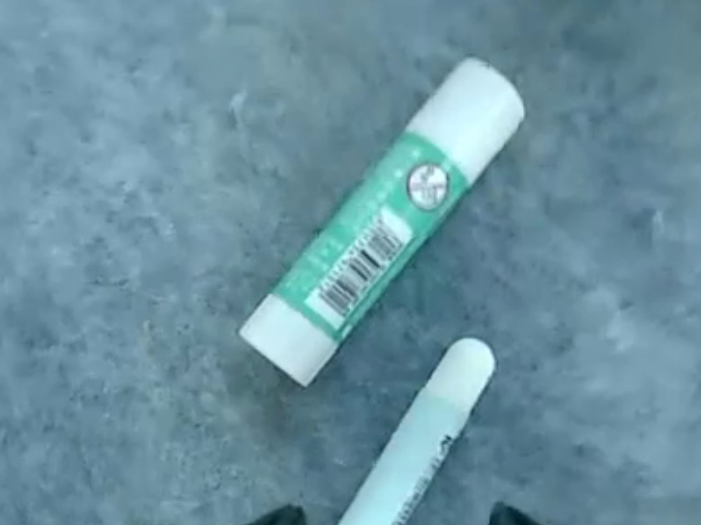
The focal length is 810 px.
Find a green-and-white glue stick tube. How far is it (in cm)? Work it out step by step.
Location: (472, 115)
Opposite edges: (270, 361), (503, 76)
Apparent size = √((503 - 270)² + (361 - 76)²) = 368 px
True size ≈ 8.5 cm
Depth = focal length · true size / apparent size = 810 · 8.5 / 368 = 18.7 cm
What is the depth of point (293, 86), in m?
0.214
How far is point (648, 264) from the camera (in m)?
0.185
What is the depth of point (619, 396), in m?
0.180
